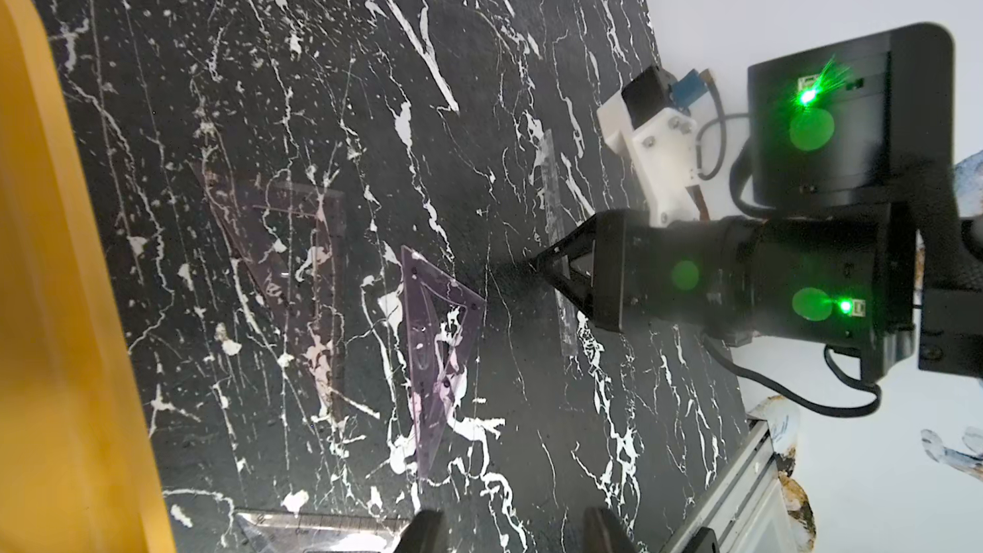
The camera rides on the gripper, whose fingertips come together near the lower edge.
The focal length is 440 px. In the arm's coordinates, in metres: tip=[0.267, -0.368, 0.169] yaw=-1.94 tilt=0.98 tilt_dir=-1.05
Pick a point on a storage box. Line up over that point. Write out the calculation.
Storage box: at (91, 304)
Where the gripper would land: (286, 459)
Gap right in the picture: about -0.074 m
Gap up in the picture: about 0.051 m
Picture right, in the arm's axes = (cos(yaw), sin(yaw)) = (cos(-1.94), sin(-1.94)) = (-0.361, -0.933)
Picture up, in the arm's axes = (-sin(yaw), cos(yaw)) = (0.933, -0.361)
Move = gap right * picture right + gap up * picture up = -0.074 * (-0.361, -0.933) + 0.051 * (0.933, -0.361) = (0.074, 0.051) m
New position = tip + move = (0.267, -0.368) + (0.074, 0.051) = (0.341, -0.317) m
Distance to move = sqrt(0.074^2 + 0.051^2) = 0.090 m
Already lined up (within 0.02 m)? 0.090 >= 0.02, so no
